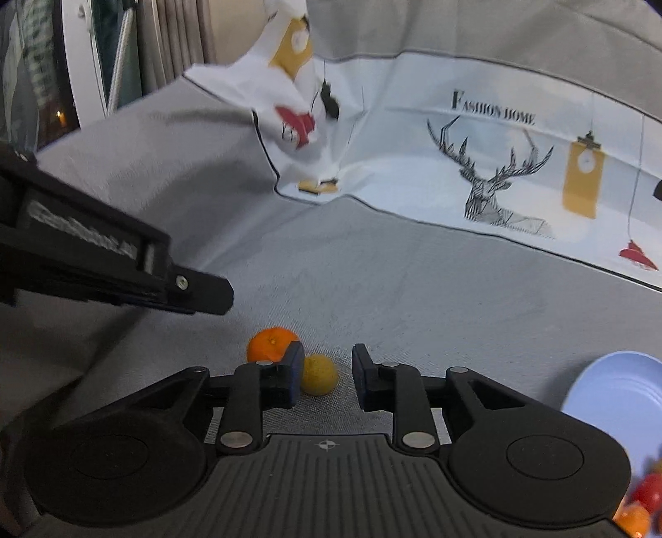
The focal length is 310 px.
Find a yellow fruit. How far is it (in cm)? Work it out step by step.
Location: (319, 373)
Edges: (318, 396), (322, 354)
Apparent size = √((322 − 318)² + (396 − 354)²) = 42 px
True size ≈ 2.8 cm
Depth = focal length × true size ÷ apparent size = 310 × 2.8 ÷ 42 = 20.7 cm
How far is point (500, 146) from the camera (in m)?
0.37
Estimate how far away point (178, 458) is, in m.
0.05
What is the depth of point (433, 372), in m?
0.21
